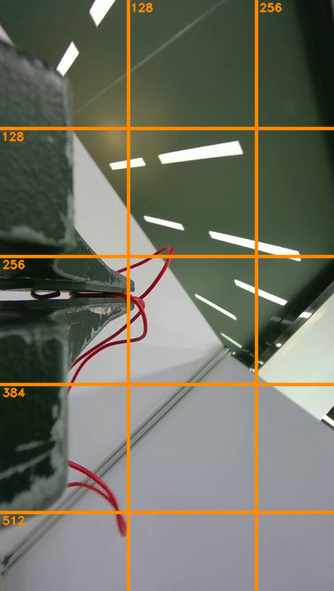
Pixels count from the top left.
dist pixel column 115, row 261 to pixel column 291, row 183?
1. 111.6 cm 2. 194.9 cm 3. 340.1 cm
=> 1.
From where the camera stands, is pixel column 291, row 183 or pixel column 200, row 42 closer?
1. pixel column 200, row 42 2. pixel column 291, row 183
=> 1.
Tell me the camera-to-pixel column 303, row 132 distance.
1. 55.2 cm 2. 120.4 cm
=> 2.
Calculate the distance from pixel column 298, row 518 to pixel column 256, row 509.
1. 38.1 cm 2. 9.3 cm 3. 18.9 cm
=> 2.
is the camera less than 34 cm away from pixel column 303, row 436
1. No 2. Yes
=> 1.
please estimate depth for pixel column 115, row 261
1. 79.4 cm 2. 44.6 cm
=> 1.
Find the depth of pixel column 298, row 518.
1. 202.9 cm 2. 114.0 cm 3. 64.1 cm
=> 3.
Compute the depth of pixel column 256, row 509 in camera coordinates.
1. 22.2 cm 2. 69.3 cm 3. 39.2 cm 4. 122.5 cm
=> 2.
